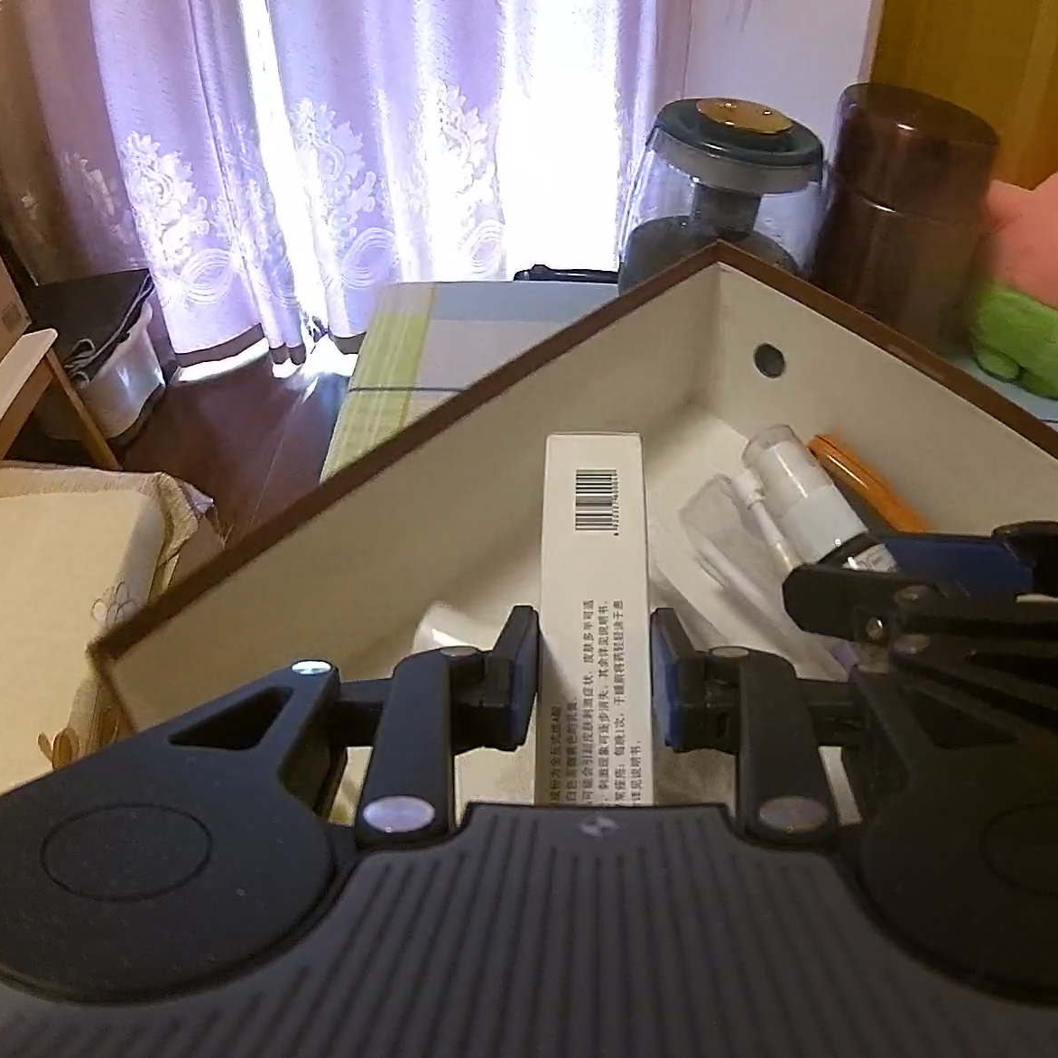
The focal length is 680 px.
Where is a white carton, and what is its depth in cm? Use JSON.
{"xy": [594, 598], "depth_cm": 14.9}
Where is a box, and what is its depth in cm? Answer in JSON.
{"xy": [436, 463], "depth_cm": 25.2}
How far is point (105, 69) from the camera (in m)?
0.95
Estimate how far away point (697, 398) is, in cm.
41.1
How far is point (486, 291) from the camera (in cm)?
49.6
